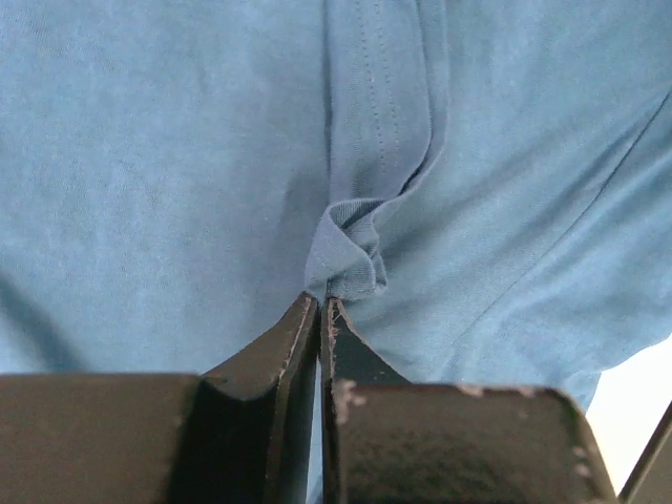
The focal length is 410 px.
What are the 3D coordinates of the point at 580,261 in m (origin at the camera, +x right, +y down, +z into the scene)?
(0.108, 0.001, 0.182)

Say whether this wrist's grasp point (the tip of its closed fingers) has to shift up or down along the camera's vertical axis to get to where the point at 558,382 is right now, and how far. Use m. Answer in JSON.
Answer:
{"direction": "down", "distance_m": 0.043}

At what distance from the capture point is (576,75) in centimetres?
16.3

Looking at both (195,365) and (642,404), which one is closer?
(195,365)

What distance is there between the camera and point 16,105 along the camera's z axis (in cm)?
13.4

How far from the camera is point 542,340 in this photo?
0.624ft

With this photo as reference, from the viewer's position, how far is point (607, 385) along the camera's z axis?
214 millimetres

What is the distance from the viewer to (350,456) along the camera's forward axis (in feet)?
0.098

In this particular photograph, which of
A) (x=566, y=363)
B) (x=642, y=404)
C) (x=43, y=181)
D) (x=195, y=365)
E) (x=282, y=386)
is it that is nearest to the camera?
(x=282, y=386)

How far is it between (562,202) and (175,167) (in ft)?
0.509

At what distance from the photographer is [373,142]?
0.151 meters

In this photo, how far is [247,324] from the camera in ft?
0.546

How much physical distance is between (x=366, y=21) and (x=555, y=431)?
0.477 feet

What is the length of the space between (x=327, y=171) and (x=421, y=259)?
0.171ft

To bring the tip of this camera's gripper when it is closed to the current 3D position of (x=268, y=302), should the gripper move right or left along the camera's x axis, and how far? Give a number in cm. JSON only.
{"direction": "left", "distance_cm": 2.3}

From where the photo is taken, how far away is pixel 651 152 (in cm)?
17.4

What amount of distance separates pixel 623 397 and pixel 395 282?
0.496 feet

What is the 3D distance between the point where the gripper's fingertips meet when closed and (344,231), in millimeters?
28

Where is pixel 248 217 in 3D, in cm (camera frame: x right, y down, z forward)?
(-3.3, -1.5, 15.5)

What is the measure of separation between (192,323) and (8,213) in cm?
7.4

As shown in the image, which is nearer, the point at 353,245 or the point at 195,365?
the point at 353,245

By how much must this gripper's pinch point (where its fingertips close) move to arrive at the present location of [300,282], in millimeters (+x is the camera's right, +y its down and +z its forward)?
(-9, -7, 17)

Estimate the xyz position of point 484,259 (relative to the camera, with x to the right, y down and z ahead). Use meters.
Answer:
(0.062, 0.001, 0.173)

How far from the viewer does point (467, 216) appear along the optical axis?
167 mm

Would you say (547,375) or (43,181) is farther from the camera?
(547,375)

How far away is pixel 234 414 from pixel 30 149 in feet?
0.471

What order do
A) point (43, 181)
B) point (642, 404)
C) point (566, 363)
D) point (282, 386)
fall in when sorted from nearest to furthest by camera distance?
point (282, 386)
point (43, 181)
point (566, 363)
point (642, 404)
